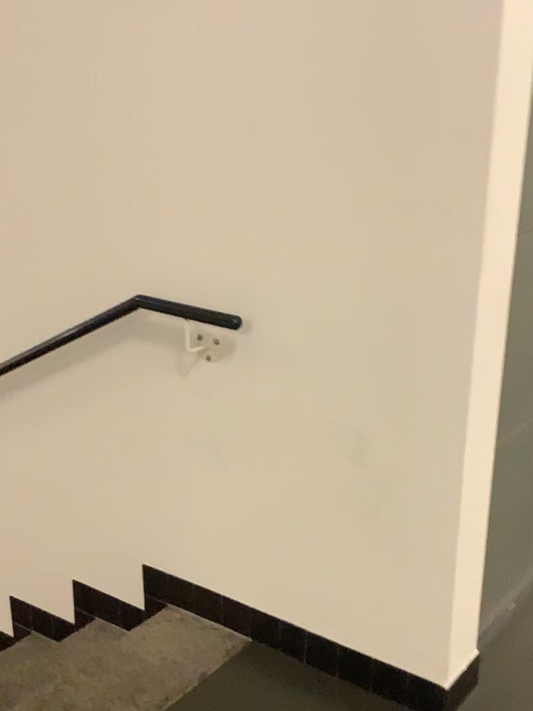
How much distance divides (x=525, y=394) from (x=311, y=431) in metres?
0.60

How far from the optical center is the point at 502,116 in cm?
179

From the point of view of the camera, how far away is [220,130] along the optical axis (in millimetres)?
2194

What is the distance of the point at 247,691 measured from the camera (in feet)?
7.64

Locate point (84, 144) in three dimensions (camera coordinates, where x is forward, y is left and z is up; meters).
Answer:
(2.46, 0.45, 0.52)

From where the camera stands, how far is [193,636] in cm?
254

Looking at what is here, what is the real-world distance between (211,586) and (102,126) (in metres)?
1.21

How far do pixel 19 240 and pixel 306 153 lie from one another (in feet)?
3.25

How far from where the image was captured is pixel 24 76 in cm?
253

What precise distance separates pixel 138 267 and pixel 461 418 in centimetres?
93

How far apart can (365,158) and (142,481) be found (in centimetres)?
113

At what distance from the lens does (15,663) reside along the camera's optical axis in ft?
8.94

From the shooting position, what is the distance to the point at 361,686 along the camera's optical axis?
2.32 meters

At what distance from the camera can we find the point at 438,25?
1833 millimetres

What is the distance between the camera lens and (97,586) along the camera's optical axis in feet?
9.47

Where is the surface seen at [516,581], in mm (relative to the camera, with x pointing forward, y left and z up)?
(2642, -699, -632)

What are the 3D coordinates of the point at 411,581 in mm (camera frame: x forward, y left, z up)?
(2161, -329, -514)
